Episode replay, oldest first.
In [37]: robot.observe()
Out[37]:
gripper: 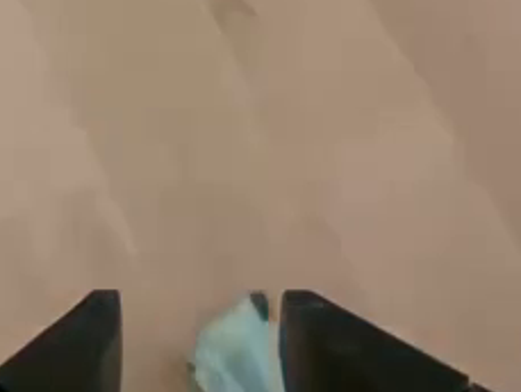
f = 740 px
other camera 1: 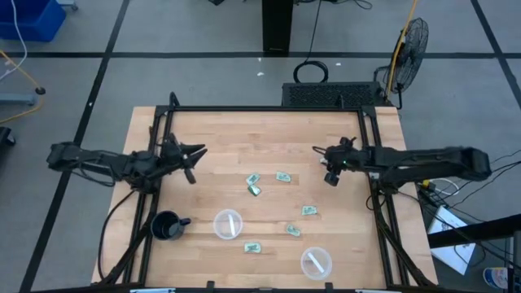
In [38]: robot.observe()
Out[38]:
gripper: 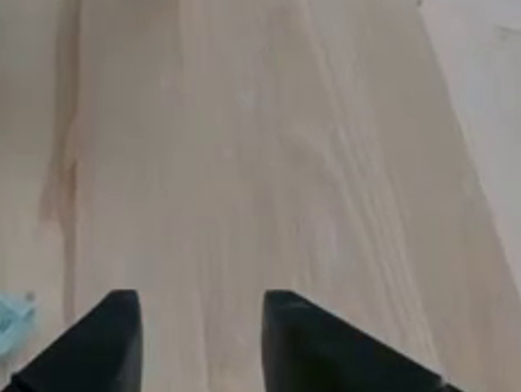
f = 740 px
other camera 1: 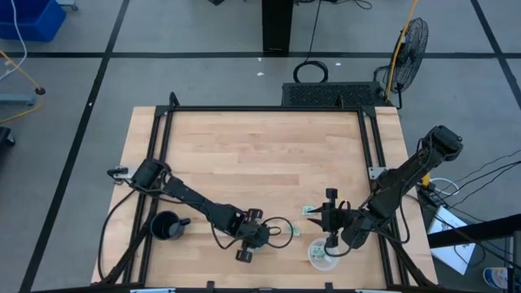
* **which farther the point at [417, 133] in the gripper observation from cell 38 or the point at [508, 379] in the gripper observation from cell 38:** the point at [417, 133] in the gripper observation from cell 38
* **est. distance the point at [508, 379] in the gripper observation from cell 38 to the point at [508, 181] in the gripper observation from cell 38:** 10.3 cm
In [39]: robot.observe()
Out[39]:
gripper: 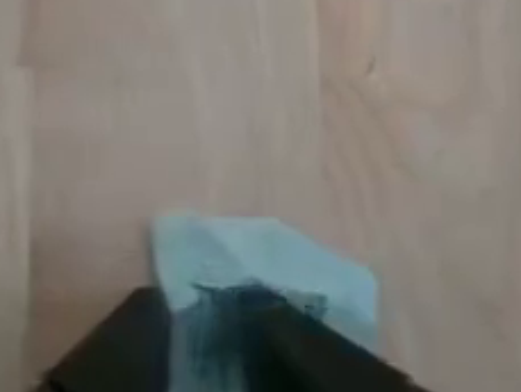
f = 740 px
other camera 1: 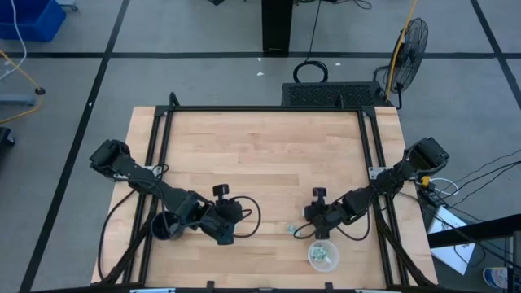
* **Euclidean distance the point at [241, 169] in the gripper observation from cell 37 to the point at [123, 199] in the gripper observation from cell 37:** 3.1 cm
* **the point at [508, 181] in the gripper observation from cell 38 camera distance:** 36.5 cm
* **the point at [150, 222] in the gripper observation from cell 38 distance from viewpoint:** 27.4 cm
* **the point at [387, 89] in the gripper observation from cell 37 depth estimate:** 21.0 cm
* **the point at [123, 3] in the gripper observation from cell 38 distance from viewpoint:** 33.4 cm
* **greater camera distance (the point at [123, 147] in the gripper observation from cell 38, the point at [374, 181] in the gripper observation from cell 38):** the point at [374, 181] in the gripper observation from cell 38
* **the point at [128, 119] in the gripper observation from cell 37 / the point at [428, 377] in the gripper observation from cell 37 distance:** 12.0 cm
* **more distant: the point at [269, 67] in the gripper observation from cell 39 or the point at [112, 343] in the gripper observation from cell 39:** the point at [269, 67] in the gripper observation from cell 39
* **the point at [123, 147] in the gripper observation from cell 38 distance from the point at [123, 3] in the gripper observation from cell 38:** 8.3 cm
